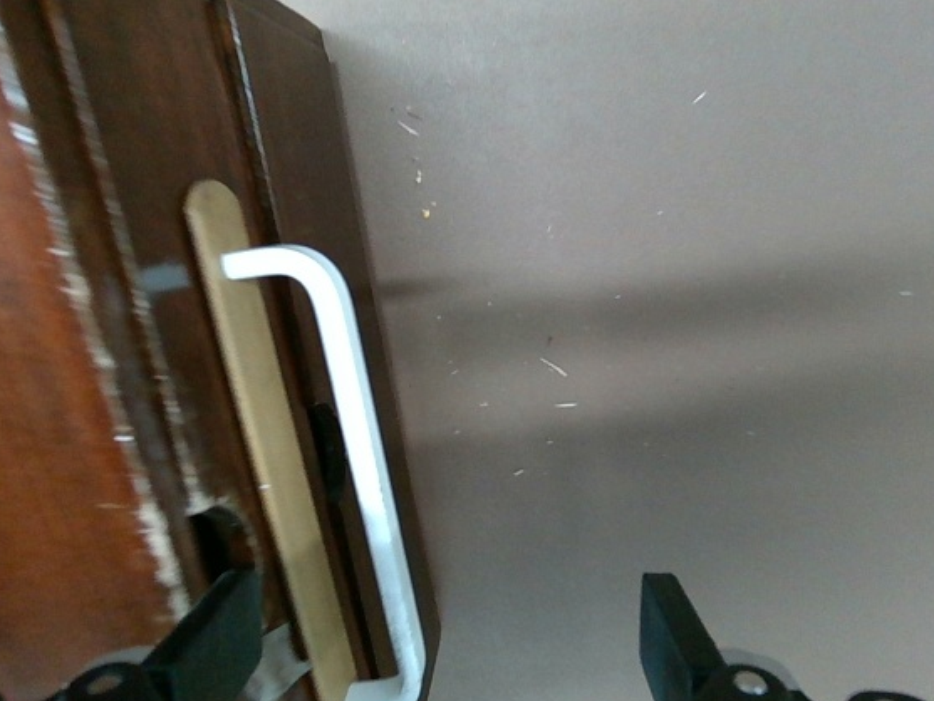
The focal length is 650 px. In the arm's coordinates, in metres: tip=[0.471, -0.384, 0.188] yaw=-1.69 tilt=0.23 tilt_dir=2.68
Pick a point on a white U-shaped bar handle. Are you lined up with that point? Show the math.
White U-shaped bar handle: pixel (358, 482)
Where the gripper would land: (497, 359)
Offset right in the image ~ -0.034 m
Offset up in the image ~ 0.011 m (as if seen from straight overhead; perspective puts the point's pixel below the landing spot)
Image right, in the arm's axes = (cos(yaw), sin(yaw)) = (cos(-1.69), sin(-1.69)) = (-0.119, -0.993)
Image up, in the arm's axes = (-sin(yaw), cos(yaw)) = (0.993, -0.119)
Move = offset right * image right + offset up * image up = -0.034 * (-0.119, -0.993) + 0.011 * (0.993, -0.119) = (0.015, 0.032) m
Target = tip + move = (0.471, -0.384) + (0.015, 0.032) = (0.486, -0.352) m
Length of the move = sqrt(0.015**2 + 0.032**2) = 0.035 m
Lined up (within 0.02 m)? 0.035 >= 0.02, so no
